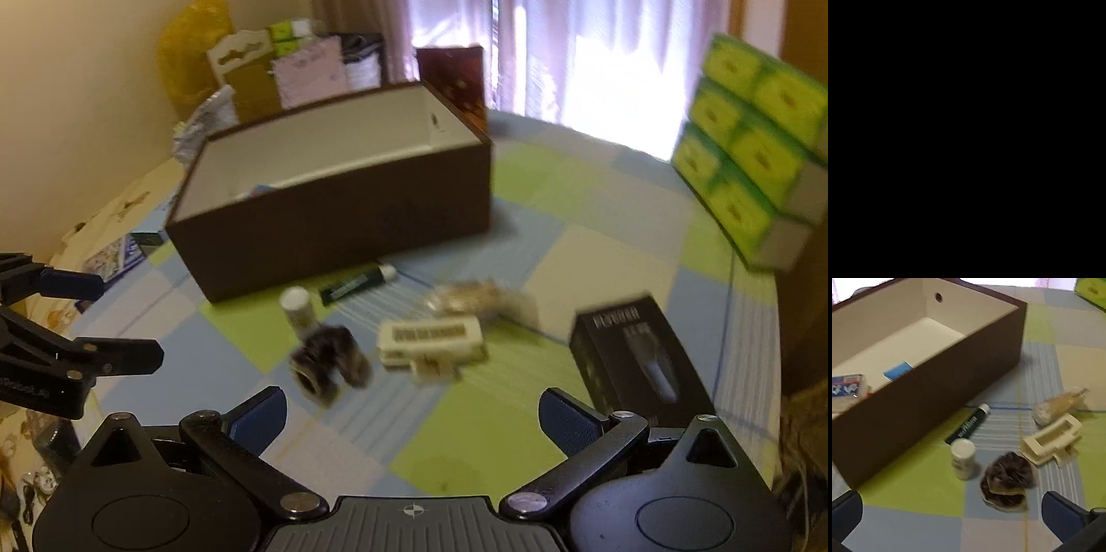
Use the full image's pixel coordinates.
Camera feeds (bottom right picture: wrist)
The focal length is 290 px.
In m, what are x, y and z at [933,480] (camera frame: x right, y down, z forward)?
(-0.041, 0.076, 0.327)

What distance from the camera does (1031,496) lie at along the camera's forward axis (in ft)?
1.02

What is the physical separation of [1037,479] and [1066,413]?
101mm

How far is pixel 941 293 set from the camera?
501 millimetres

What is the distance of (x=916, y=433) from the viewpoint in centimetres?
35.1

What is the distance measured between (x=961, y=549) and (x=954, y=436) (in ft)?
0.48

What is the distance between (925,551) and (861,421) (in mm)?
146

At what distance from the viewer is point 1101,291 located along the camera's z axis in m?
0.60

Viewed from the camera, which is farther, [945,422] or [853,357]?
[853,357]

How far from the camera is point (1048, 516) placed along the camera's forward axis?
0.12 meters

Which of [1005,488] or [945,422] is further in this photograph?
[945,422]

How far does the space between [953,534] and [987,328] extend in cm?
24.4

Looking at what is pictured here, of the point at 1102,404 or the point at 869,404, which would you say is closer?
the point at 869,404

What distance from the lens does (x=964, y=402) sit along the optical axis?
0.40m

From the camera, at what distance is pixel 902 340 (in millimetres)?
517

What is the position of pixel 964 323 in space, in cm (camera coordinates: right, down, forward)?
(-0.8, -16.7, 51.0)

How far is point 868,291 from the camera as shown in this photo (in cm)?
43.6

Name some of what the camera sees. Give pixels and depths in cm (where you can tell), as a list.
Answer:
- brown box (939, 393): 34.3 cm
- cream plastic clip (1051, 439): 34.5 cm
- blue-and-white pack (841, 391): 38.4 cm
- clear wrapped packet (1059, 405)
- blue card (899, 370)
- dark green tube (968, 424): 37.5 cm
